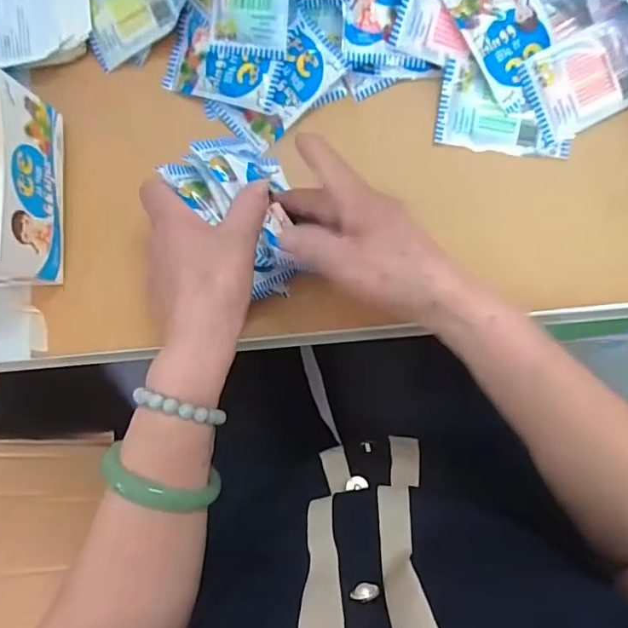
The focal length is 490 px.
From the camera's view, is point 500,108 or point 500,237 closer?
point 500,108

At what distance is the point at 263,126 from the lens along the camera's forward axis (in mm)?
420

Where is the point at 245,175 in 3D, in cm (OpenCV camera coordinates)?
(-4.8, -9.7, 36.3)

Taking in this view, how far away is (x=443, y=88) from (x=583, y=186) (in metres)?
0.159

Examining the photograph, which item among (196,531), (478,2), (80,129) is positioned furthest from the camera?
(80,129)

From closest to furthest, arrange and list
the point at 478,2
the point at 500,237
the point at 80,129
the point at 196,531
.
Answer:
the point at 196,531 < the point at 478,2 < the point at 80,129 < the point at 500,237

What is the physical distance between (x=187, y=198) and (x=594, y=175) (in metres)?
0.348

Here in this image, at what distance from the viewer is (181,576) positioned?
30.4 cm

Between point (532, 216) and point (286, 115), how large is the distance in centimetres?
25.4

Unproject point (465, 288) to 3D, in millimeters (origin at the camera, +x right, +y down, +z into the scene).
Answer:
(85, -13, 275)

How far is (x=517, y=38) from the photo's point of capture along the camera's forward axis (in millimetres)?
386

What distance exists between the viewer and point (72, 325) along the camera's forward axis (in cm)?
41.4

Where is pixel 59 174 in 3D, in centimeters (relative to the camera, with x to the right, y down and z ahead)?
(-20.3, -11.0, 41.4)

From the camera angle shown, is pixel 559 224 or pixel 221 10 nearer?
pixel 221 10

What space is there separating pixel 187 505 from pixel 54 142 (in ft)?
0.991

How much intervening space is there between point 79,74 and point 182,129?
0.092 m

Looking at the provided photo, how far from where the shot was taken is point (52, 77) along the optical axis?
1.475ft

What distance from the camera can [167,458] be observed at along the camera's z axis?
29.3cm

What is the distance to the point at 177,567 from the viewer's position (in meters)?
0.302

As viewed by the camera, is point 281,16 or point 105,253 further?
point 105,253

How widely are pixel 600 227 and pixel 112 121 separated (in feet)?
1.415

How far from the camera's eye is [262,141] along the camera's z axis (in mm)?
419

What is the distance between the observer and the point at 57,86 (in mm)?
444
